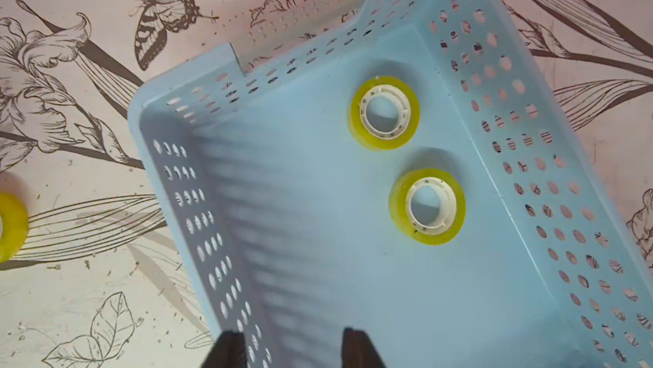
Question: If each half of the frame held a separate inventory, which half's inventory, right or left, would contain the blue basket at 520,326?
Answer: right

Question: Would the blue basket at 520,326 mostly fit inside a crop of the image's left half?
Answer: no

